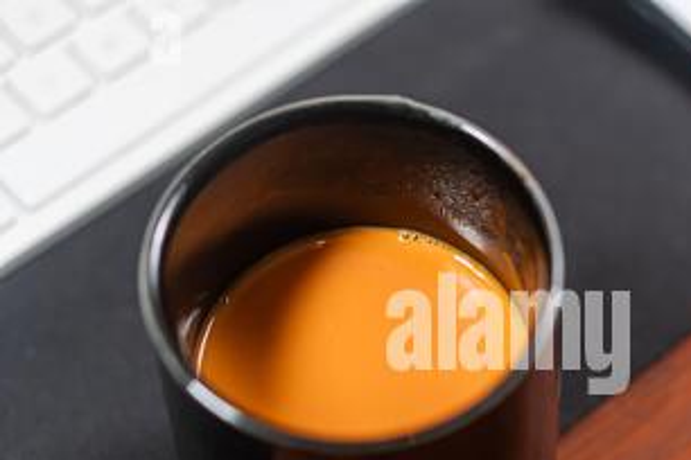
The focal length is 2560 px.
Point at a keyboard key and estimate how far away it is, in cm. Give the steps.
Location: (50, 82)
Endpoints: (10, 80), (91, 82)
Apparent span = sqrt((91 - 10)^2 + (82 - 80)^2) = 81 px
Real span: about 1.7 cm
Depth = focal length * real span / apparent span = 2560 * 1.7 / 81 = 53.7 cm
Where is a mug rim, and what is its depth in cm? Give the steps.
Location: (278, 127)
Endpoints: (138, 280), (558, 240)
Apparent span = sqrt((558 - 138)^2 + (280 - 240)^2) = 422 px
Real span: about 7.5 cm
Depth = focal length * real span / apparent span = 2560 * 7.5 / 422 = 45.5 cm
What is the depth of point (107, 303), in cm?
54.6
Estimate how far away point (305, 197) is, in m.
0.492
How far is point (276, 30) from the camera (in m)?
0.561
